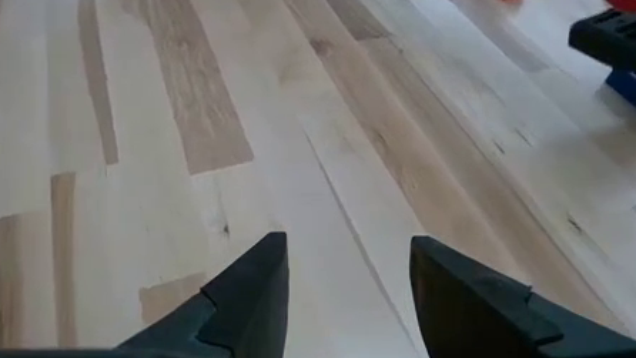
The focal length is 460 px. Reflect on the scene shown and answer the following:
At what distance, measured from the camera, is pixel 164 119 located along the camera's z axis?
345 millimetres

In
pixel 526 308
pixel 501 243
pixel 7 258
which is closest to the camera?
pixel 526 308

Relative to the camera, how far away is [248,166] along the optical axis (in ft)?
1.06

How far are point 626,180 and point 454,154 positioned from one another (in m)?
0.13

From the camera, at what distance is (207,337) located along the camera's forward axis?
6.1cm

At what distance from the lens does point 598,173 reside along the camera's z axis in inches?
13.75

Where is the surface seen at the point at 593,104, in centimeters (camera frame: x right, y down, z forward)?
(23.9, -6.4, 40.3)

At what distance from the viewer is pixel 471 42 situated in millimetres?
449

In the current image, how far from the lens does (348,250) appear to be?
0.29 meters

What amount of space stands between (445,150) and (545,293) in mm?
121

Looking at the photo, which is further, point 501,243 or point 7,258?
point 501,243

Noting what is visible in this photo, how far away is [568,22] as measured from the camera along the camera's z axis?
48.9cm

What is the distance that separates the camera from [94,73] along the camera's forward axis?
37.1 centimetres

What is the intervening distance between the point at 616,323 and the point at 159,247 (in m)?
0.27

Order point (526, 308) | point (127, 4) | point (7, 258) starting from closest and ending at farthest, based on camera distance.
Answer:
point (526, 308)
point (7, 258)
point (127, 4)

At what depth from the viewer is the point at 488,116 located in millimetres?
380

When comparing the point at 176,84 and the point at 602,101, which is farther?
the point at 602,101

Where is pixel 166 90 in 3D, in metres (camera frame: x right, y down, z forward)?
(-0.121, -0.070, 0.364)

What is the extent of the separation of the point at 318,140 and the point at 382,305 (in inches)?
5.25

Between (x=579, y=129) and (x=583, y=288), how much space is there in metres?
0.15

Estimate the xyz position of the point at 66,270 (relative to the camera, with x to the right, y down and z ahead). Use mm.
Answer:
(-143, 52, 261)

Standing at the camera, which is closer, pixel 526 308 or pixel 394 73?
pixel 526 308

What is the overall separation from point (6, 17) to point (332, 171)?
1.099 ft
